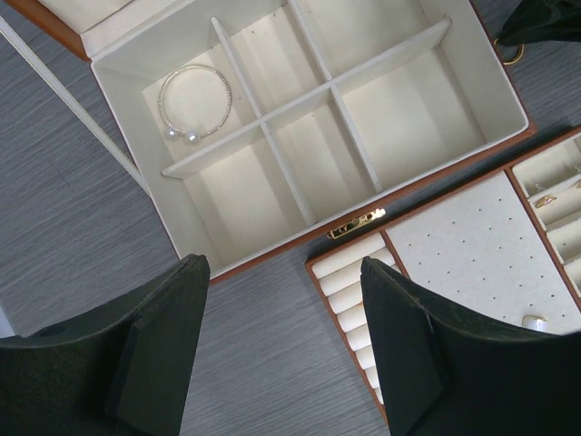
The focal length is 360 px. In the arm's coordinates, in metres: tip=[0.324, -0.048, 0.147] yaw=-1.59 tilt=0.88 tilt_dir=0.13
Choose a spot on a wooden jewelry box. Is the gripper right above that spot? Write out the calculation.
Wooden jewelry box: pixel (493, 245)
Where the gripper would land: (313, 241)
Offset right in the picture: about 0.124 m
Offset up in the picture: about 0.000 m
Picture right, in the arm's axes = (cos(yaw), sin(yaw)) = (cos(-1.59), sin(-1.59)) = (-0.019, -1.000)
Picture up, in the arm's axes = (-sin(yaw), cos(yaw)) = (1.000, -0.019)
Move = offset right * picture right + offset up * picture up = 0.124 * (-0.019, -1.000) + 0.000 * (1.000, -0.019) = (-0.002, -0.124) m
Goal = tip + move = (0.324, -0.048) + (-0.002, -0.124) = (0.322, -0.172) m
Distance to move = sqrt((-0.002)^2 + (-0.124)^2) = 0.124 m
Lined up (within 0.02 m)? 0.124 >= 0.02, so no
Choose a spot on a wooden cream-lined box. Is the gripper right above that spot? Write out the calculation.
Wooden cream-lined box: pixel (366, 99)
Where the gripper would land: (313, 241)
Offset right in the picture: about 0.040 m
Offset up in the picture: about 0.106 m
Picture right, in the arm's axes = (cos(yaw), sin(yaw)) = (cos(-1.59), sin(-1.59)) = (-0.019, -1.000)
Picture up, in the arm's axes = (-sin(yaw), cos(yaw)) = (1.000, -0.019)
Move = offset right * picture right + offset up * picture up = 0.040 * (-0.019, -1.000) + 0.106 * (1.000, -0.019) = (0.105, -0.042) m
Goal = tip + move = (0.324, -0.048) + (0.105, -0.042) = (0.429, -0.090) m
Distance to move = sqrt(0.105^2 + (-0.042)^2) = 0.113 m
Lined up (within 0.02 m)? 0.113 >= 0.02, so no
